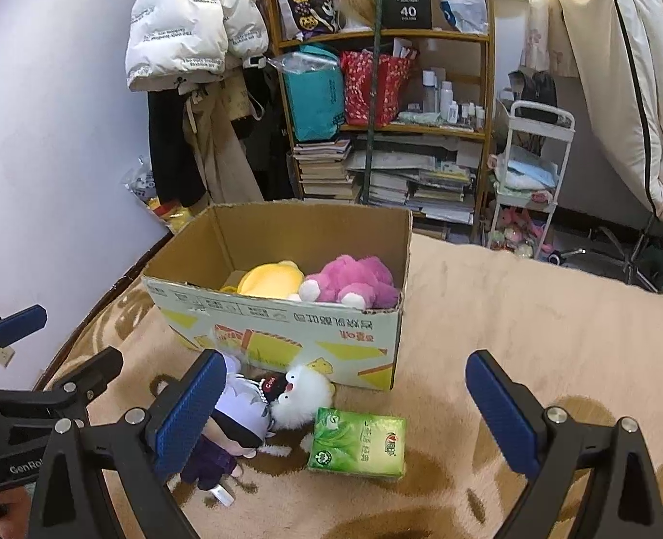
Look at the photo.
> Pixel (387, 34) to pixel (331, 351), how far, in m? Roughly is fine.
Straight line: 0.88 m.
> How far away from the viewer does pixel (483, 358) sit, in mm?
Estimated at 92 mm.
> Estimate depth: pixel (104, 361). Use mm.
I'd estimate 123 mm.
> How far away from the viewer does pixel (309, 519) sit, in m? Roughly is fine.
Somewhere near 0.18 m.
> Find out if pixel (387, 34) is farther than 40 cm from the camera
Yes.
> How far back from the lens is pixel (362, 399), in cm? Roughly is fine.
It's roughly 25 cm from the lens.
